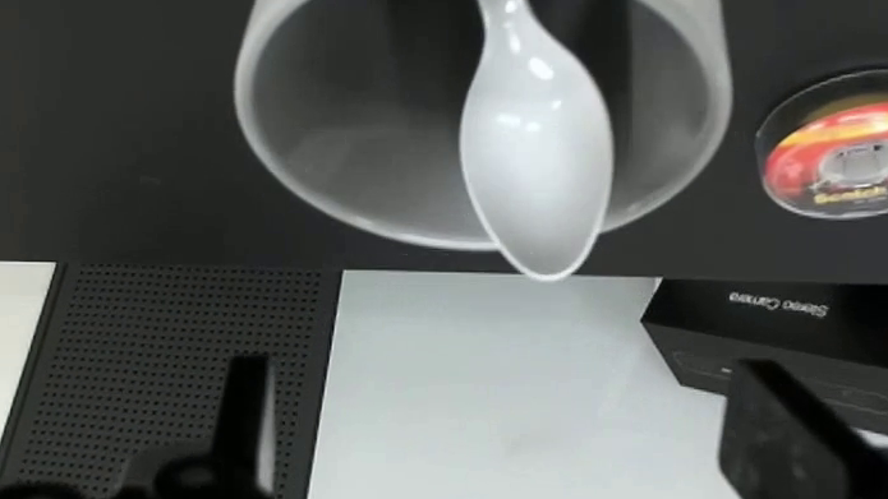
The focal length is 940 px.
Prompt: What is the distance between the camera and the white spoon? No need to be exact.
Response: 18 cm

Prompt: Is the white spoon small enough across to fit a 1 cm opening? Reply YES or NO.
Response: NO

Prompt: Length of the white spoon? No need to be exact.
Response: 5 cm

